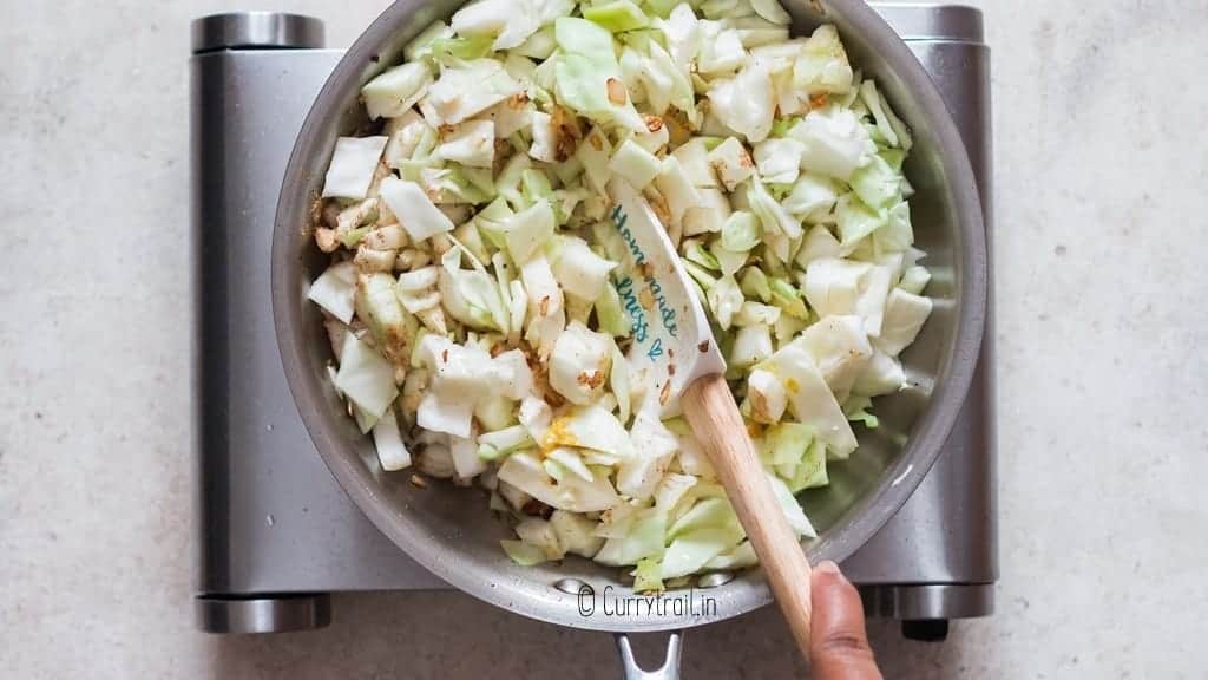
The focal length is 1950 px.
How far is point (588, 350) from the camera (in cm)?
78.3
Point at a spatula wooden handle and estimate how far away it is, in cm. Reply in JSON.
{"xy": [753, 498], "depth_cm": 75.8}
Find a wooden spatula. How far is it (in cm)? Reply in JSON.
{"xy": [707, 396], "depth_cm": 78.1}
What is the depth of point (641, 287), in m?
0.80
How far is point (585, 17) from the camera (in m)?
0.78
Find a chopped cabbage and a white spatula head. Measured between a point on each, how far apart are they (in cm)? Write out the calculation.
Chopped cabbage: at (365, 378), depth ≈ 78.1 cm
White spatula head: at (660, 301), depth ≈ 79.4 cm
Difference across the image ≈ 12.3 cm
Depth difference = 79.4 − 78.1 = 1.3 cm
Distance = √(difference across the image² + depth difference²) = √(12.3² + 1.3²) = 12.4 cm
